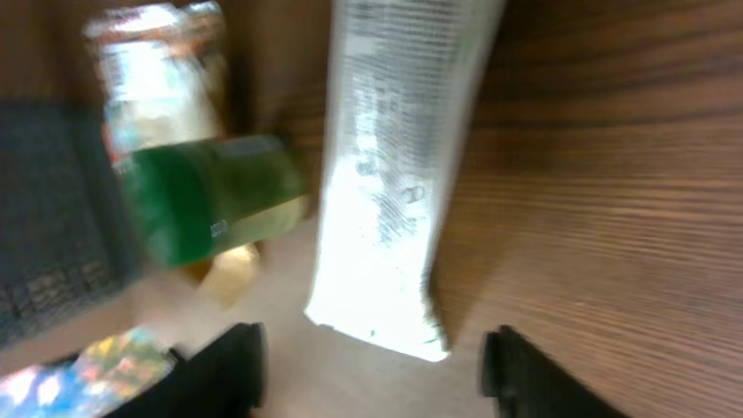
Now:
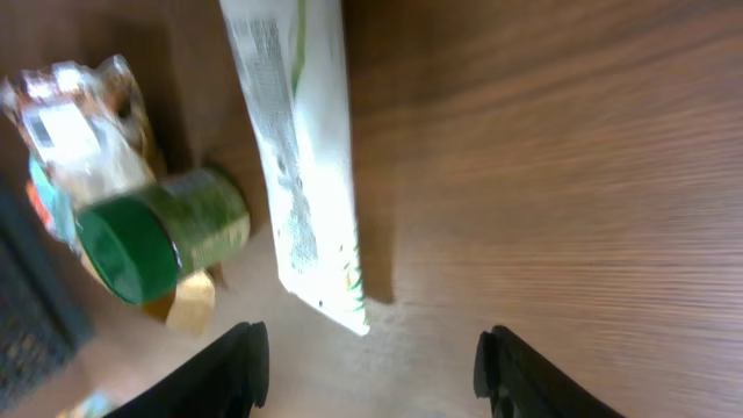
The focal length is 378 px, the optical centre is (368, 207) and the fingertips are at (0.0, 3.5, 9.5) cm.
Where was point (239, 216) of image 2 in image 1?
[292, 195]
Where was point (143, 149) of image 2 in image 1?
[218, 100]
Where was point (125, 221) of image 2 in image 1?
[172, 175]
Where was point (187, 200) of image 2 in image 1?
[237, 166]
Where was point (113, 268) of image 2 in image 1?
[153, 222]
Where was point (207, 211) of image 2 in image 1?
[256, 183]
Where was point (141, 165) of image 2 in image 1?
[209, 117]
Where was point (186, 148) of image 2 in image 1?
[254, 109]
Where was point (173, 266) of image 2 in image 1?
[209, 235]
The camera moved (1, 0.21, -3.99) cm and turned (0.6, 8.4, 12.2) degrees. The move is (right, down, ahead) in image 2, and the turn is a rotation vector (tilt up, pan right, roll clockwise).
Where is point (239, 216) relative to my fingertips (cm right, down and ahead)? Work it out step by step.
Match in image 1: (292, 195)
Lens distortion: small
Without the rotation = (292, 195) rotated by (-0.6, -8.4, -12.2) degrees = (232, 222)
Shift in x = 232 - 239 = -7 px, too small to triangulate
Depth by eye ≈ 25.4 cm
Right of the camera = (x - centre x) · depth / focal length = (239 - 368) · 25.4 / 378 = -8.7 cm
Down from the camera = (y - centre y) · depth / focal length = (216 - 207) · 25.4 / 378 = 0.6 cm
From the fingertips = (right, down, depth) - fingertips = (-8.7, 0.6, 25.4) - (0.0, 3.5, 9.5) = (-8.7, -2.9, 15.9) cm
Between the fingers? no
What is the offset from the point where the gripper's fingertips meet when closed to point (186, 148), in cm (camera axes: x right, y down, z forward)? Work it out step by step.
Match in image 1: (254, 109)
Lens distortion: small
Without the rotation = (254, 109) rotated by (-0.6, -8.4, -12.2) degrees = (172, 141)
Shift in x = 172 - 186 = -14 px
Pixels from centre = 172 - 368 = -196 px
Depth = (focal length · move right - pixels from centre · move ahead) / shift = (378 · 1 - (-196) · (-3.99)) / (-14) = (378 - 782.04) / (-14) = -404.04 / (-14) = 28.9 cm
Right of the camera = (x - centre x) · depth / focal length = (186 - 368) · 28.9 / 378 = -13.9 cm
Down from the camera = (y - centre y) · depth / focal length = (148 - 207) · 28.9 / 378 = -4.5 cm
From the fingertips = (right, down, depth) - fingertips = (-13.9, -4.5, 28.9) - (0.0, 3.5, 9.5) = (-13.9, -8.0, 19.4) cm
Between the fingers? no
